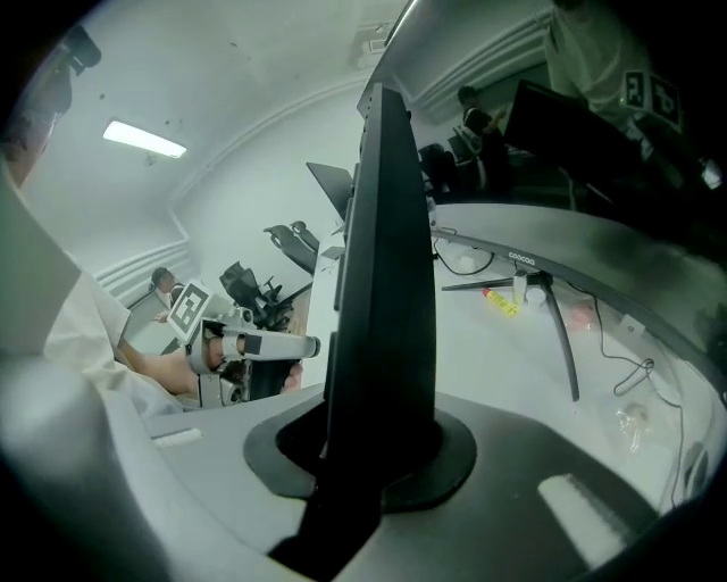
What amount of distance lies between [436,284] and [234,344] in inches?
16.84

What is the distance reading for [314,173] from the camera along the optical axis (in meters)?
0.522

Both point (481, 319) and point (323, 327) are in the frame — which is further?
point (323, 327)

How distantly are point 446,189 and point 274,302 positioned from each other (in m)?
2.689

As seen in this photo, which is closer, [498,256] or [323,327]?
[498,256]

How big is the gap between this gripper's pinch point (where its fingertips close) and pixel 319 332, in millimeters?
428

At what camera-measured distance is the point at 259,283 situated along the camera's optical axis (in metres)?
2.745

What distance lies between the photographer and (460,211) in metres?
0.266

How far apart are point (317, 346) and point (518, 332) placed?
306 mm

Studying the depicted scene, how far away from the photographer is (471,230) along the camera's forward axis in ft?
0.878

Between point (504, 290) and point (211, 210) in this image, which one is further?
point (211, 210)

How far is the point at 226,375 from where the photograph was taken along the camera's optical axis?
0.494ft

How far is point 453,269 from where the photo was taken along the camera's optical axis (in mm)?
429

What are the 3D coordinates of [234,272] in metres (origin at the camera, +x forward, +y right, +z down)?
(1.723, -1.495, -0.261)

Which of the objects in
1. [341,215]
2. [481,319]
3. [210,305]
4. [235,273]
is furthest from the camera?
[235,273]

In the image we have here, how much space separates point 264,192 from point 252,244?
2.986ft

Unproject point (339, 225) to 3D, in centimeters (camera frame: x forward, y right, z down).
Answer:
(246.7, -36.1, -103.7)

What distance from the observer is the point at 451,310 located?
0.333 m

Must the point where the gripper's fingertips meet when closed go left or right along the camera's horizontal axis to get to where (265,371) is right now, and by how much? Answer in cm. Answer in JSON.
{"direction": "left", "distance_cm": 11.0}

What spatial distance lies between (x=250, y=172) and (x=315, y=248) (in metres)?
2.007

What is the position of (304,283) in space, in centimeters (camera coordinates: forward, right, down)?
(315.6, -110.0, -20.8)

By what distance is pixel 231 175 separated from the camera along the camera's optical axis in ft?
6.860

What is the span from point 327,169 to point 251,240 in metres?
2.642

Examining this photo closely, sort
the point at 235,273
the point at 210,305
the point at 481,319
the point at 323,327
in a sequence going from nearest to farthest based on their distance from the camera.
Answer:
the point at 210,305 → the point at 481,319 → the point at 323,327 → the point at 235,273

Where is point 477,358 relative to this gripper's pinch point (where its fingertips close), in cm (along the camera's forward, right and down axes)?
(12.5, 18.7, 4.7)

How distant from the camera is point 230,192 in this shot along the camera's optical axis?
2.186 m

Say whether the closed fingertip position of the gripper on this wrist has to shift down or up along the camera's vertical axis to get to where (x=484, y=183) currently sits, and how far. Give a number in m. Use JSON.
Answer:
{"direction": "up", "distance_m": 0.205}
